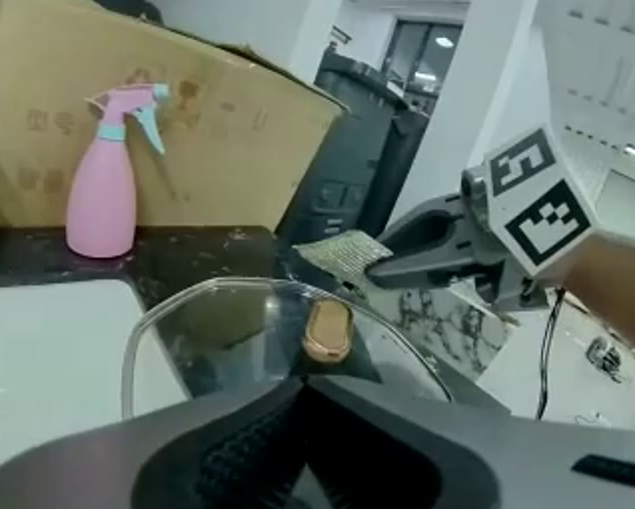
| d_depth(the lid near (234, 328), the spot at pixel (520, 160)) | 3.7 inches. |
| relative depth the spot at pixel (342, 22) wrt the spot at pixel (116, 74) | 201.3 inches. |
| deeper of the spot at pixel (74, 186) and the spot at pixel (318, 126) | The spot at pixel (318, 126). |
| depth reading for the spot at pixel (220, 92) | 14.1 inches. |
